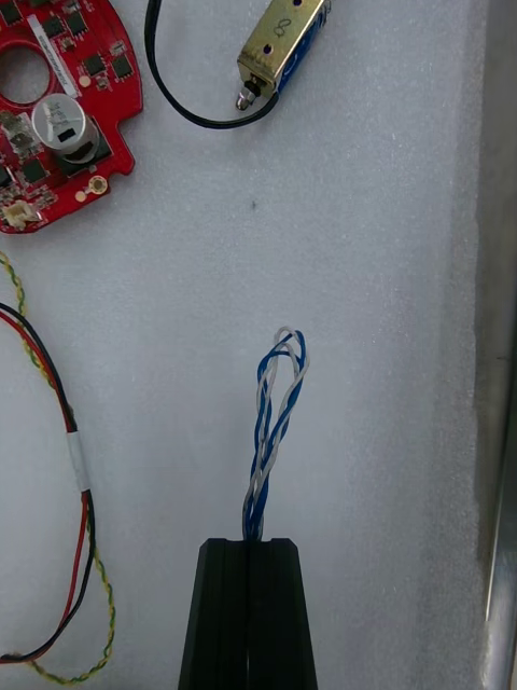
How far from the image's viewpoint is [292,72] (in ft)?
0.439

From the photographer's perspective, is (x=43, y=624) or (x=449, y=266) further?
(x=43, y=624)

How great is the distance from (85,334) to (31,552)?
95mm

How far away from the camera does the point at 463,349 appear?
0.150 m

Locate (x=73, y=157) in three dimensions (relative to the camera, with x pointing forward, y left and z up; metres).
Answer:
(0.132, 0.055, 0.058)

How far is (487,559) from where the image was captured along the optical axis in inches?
6.39

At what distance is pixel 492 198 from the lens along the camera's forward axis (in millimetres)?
139

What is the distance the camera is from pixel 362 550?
0.164 m

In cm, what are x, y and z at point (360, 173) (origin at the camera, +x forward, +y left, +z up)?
(14.2, -3.7, 5.8)

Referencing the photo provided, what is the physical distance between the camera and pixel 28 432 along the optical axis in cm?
16.6

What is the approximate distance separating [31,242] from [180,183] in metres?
0.058

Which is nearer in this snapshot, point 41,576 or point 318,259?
point 318,259

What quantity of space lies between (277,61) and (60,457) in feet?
0.516

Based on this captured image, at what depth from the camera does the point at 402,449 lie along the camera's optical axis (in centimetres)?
15.7

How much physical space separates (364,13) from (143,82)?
7.5 cm

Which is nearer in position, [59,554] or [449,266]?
[449,266]

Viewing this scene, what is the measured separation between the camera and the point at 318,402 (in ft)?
0.512

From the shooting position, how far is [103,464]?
16.5 cm

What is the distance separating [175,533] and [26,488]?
6.2 cm

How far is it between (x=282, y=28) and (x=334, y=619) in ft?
0.686

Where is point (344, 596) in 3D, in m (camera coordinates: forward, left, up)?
(0.168, -0.038, -0.100)
